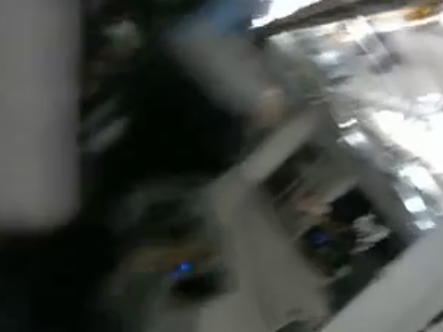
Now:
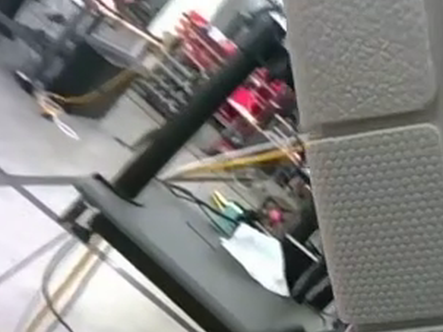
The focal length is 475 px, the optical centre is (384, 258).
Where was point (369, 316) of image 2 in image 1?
moved
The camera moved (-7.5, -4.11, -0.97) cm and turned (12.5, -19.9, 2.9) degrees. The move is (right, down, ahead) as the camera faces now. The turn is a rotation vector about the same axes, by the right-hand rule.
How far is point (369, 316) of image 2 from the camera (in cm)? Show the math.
In image 1: it moved, so can't triangulate
Depth by eye ~ 7.0 cm
